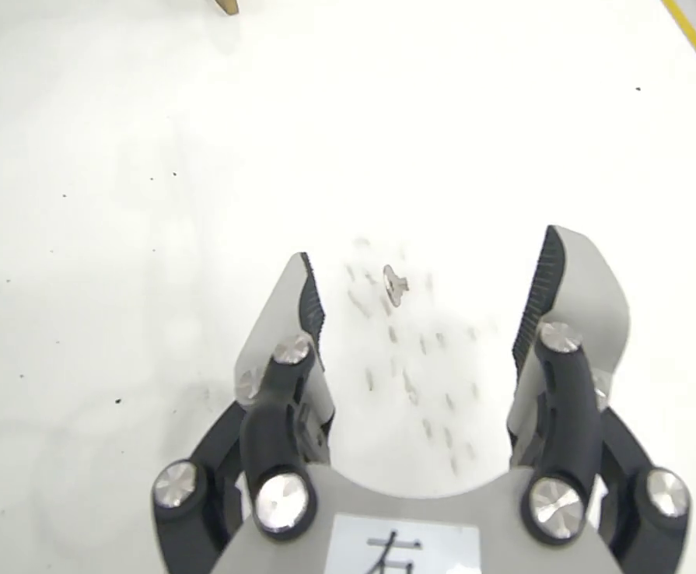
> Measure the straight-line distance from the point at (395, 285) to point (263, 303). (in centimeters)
6.5
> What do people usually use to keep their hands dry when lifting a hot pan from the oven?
Oven mitts
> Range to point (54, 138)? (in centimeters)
20.2
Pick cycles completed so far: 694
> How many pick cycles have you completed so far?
I have completed 694 pick cycles so far.
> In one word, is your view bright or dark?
Bright
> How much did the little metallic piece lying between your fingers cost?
I can't tell its price from a photo.
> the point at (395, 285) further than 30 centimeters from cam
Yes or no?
No
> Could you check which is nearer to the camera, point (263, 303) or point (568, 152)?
point (263, 303)
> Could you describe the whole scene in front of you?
My open two-finger gripper is over a white surface, with a small metallic piece lying between the fingers. The surface has dark specks and a patch of greyish smudges. Part of a brownish object shows at the top edge, and a yellow strip crosses the top right corner.
